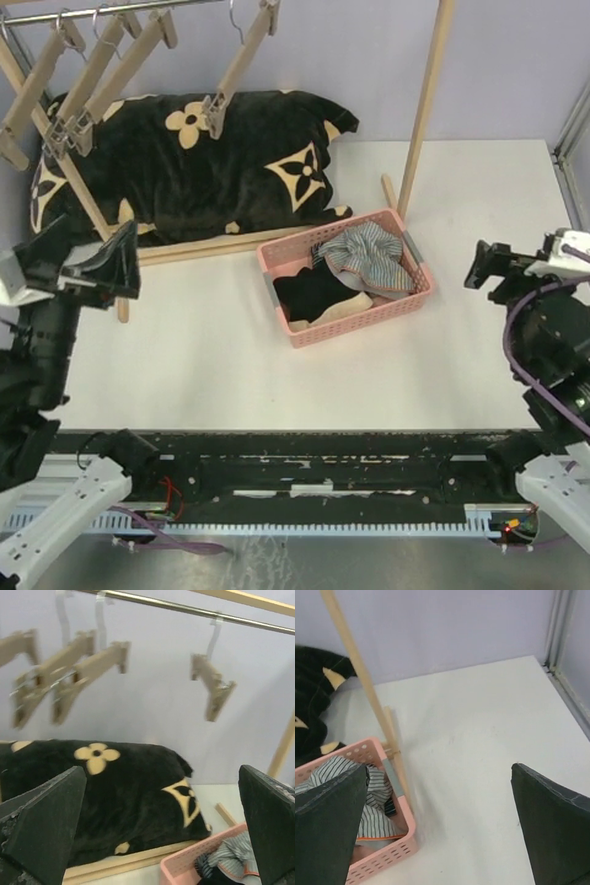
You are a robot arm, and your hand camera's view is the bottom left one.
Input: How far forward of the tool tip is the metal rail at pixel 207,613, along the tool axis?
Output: 30.2 cm or so.
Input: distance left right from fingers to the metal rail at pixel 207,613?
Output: Close to 6.6 cm to the right.
